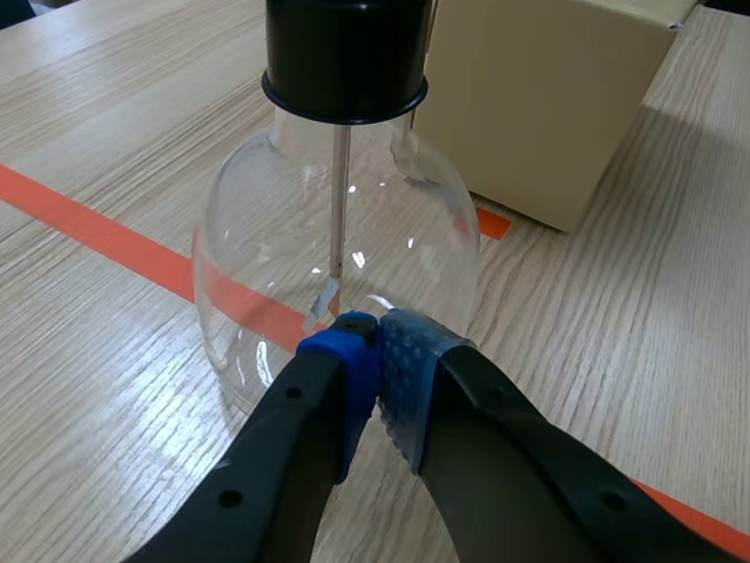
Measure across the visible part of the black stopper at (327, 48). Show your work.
True size ≈ 3.5 cm
Opposite edges: (267, 48), (427, 48)
Size in pixels = 427 - 267 = 160 px
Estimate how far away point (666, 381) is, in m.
0.216
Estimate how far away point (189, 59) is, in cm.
37.1
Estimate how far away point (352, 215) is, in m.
0.129
